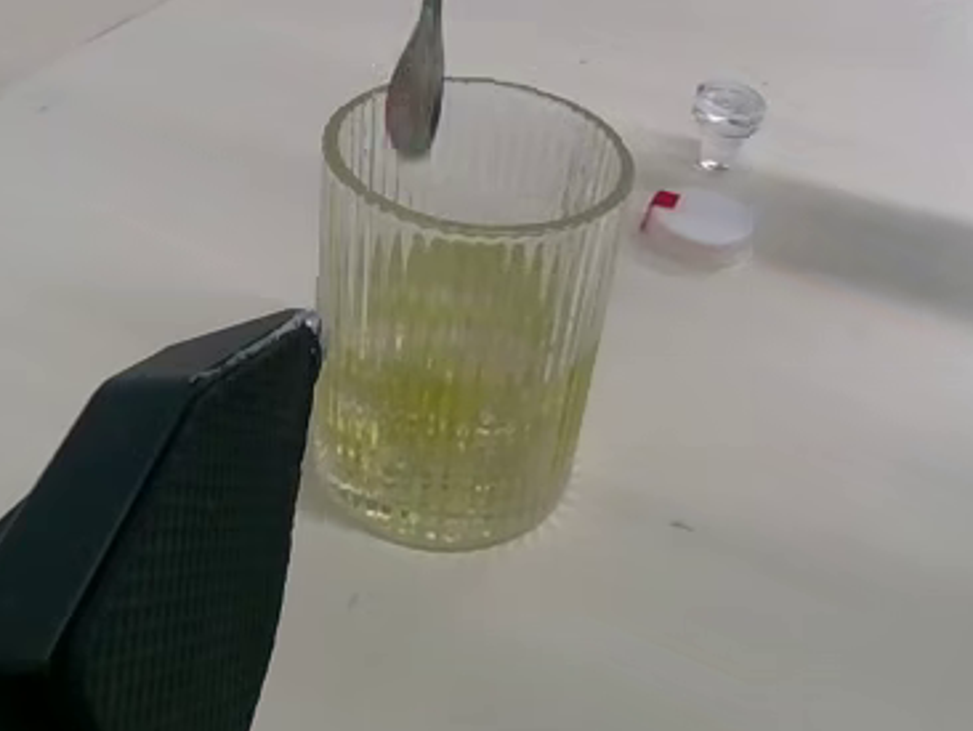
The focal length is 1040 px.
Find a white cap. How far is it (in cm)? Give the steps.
Pixel: (700, 227)
Opposite edges: (646, 209), (752, 244)
Span in the image = sqrt((752 - 646)^2 + (244 - 209)^2) = 112 px
Real span ≈ 4.2 cm
Distance from the camera = focal length * real span / span in the image = 1040 * 4.2 / 112 = 39.0 cm
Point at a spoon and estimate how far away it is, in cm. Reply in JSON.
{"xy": [416, 86], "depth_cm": 24.8}
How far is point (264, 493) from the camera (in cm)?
8.4
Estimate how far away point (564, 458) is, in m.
0.273
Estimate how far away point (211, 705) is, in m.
0.072
